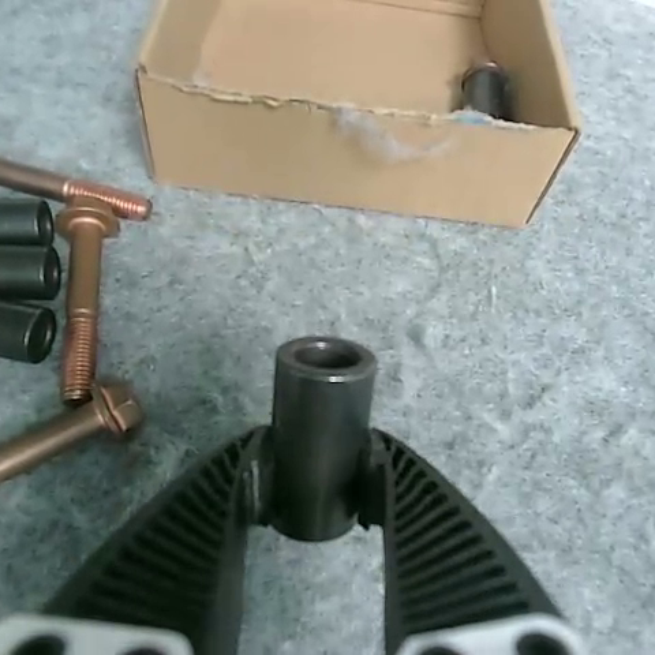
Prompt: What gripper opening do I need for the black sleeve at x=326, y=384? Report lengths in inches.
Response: 0.7 inches.

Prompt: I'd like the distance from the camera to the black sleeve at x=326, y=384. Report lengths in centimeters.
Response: 11.3 centimeters.

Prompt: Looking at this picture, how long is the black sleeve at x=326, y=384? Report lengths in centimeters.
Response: 4.1 centimeters.

